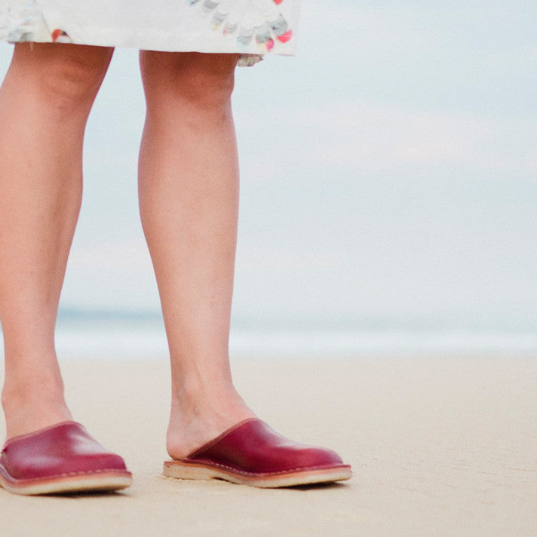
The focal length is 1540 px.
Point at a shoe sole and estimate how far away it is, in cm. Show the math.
Pixel: (256, 478)
Edges: (164, 472), (351, 477)
Size in the image = √((351 − 164)² + (477 − 472)²) = 187 px
True size ≈ 21.9 cm
Depth = focal length × true size / size in the image = 1540 × 21.9 / 187 = 180.4 cm
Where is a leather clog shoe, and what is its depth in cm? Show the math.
Pixel: (259, 458)
Edges: (165, 461), (351, 468)
Size in the image = √((351 − 165)² + (468 − 461)²) = 186 px
True size ≈ 21.9 cm
Depth = focal length × true size / size in the image = 1540 × 21.9 / 186 = 181.3 cm
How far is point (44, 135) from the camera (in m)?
1.840
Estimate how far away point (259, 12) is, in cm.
185.9
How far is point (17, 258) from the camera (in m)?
1.835
